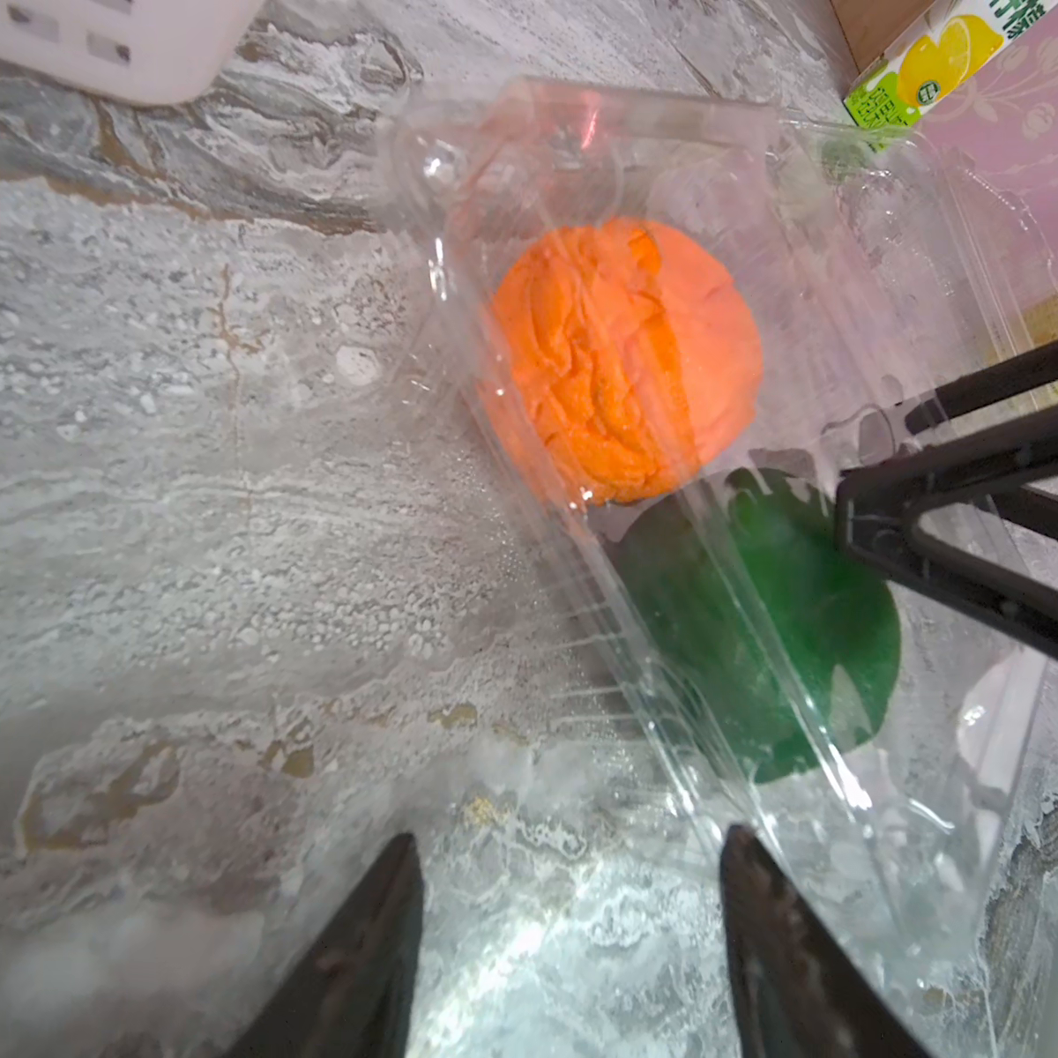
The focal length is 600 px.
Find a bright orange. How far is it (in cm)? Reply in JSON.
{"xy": [624, 317], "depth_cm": 12.9}
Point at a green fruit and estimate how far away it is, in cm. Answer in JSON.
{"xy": [854, 607], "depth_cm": 13.7}
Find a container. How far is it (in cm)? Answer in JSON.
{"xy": [824, 211], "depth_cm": 34.7}
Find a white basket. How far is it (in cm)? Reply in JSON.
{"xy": [131, 49], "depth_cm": 11.4}
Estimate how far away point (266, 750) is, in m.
0.113
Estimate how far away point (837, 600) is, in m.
0.135
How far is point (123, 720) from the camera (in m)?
0.102
